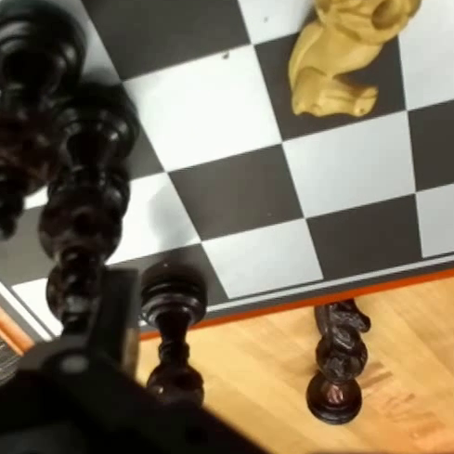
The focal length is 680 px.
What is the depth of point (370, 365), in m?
0.371
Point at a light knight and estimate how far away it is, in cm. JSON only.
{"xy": [363, 4], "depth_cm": 15.3}
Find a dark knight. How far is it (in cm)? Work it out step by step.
Position in the image: (340, 356)
Opposite edges: (315, 358), (365, 364)
Apparent size = √((365 − 315)² + (364 − 358)²) = 50 px
Real size ≈ 2.4 cm
Distance = focal length × real size ÷ apparent size = 680 × 2.4 ÷ 50 = 32.6 cm
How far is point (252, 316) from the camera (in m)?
0.293
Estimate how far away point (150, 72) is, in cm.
19.3
